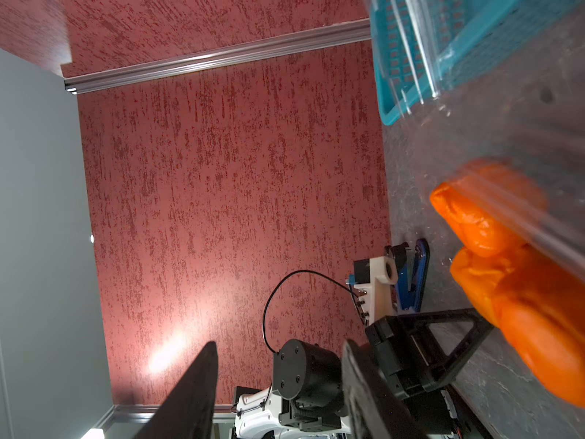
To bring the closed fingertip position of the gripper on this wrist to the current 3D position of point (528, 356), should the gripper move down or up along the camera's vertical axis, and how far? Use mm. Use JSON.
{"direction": "down", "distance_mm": 37}

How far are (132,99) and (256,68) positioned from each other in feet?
1.30

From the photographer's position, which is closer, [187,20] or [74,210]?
[187,20]

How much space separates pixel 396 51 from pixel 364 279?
0.27m

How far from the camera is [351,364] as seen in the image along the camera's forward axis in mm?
83

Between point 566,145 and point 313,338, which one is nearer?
point 566,145

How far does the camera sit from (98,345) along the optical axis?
0.73m

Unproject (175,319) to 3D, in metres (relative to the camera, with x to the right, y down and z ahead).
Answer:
(-0.365, 0.291, 0.746)

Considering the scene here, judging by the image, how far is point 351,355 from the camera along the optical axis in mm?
86

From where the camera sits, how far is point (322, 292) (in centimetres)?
72.5

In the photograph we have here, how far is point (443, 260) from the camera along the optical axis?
0.43 m

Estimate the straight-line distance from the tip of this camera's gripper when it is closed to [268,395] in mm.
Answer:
393

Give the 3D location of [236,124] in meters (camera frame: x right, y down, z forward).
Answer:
(-0.170, -0.268, 0.729)

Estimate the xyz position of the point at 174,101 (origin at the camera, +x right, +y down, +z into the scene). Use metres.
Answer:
(-0.362, -0.338, 0.728)

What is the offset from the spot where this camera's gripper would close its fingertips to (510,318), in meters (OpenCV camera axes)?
(0.159, 0.016, 0.090)

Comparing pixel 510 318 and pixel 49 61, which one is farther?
pixel 49 61

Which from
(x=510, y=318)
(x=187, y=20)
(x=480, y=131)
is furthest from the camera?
(x=187, y=20)

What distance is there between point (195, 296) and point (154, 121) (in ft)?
1.70

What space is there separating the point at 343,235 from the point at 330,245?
1.79 inches

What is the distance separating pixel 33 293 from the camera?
55.3 centimetres

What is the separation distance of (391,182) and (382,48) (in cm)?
35.2

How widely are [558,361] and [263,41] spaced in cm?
81.0

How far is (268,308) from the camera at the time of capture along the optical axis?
28.93 inches

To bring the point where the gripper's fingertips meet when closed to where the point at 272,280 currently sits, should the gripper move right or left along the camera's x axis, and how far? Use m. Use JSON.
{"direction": "left", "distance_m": 0.056}

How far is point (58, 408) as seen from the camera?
0.59m

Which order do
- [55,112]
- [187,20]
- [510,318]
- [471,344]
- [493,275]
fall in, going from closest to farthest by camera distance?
[510,318], [493,275], [471,344], [187,20], [55,112]

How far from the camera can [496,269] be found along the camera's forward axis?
20.5 centimetres
